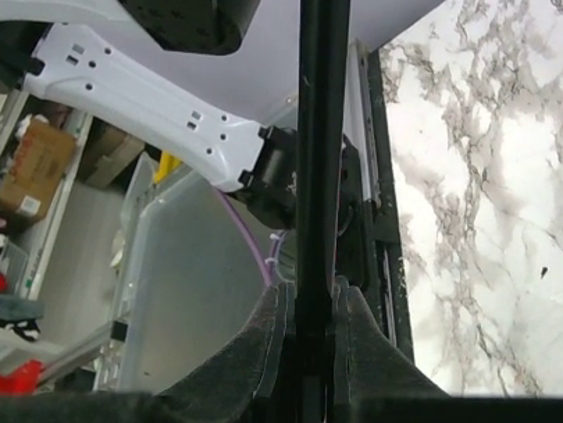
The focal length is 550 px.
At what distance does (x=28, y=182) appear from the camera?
91.17 inches

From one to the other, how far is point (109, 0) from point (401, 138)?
0.39 meters

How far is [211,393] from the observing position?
77mm

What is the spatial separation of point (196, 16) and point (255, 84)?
0.59 meters

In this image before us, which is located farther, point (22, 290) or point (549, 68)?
point (22, 290)

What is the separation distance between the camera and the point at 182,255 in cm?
88.3

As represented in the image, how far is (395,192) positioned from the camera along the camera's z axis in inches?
22.71

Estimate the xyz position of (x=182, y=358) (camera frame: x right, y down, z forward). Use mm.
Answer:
(-132, 199, 754)

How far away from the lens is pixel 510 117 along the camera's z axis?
500 millimetres

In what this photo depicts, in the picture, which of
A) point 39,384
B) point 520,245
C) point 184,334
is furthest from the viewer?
point 39,384

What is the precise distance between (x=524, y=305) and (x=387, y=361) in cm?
36.7

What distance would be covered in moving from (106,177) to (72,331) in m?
0.80

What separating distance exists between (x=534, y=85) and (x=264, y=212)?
28.5cm

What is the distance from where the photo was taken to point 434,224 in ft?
1.69

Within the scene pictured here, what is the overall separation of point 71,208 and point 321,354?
9.512 ft

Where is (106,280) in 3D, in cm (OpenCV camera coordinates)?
(-84.9, 33.8, 276.5)

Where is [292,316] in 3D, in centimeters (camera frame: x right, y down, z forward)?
(0.2, 2.2, 11.2)

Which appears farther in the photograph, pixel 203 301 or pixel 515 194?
pixel 203 301

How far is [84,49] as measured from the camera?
1.504 feet

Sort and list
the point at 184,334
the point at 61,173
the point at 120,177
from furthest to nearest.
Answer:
1. the point at 120,177
2. the point at 61,173
3. the point at 184,334

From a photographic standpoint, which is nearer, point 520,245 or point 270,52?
point 520,245

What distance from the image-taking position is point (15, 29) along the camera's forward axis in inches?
16.85

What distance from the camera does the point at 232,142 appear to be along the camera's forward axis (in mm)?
509
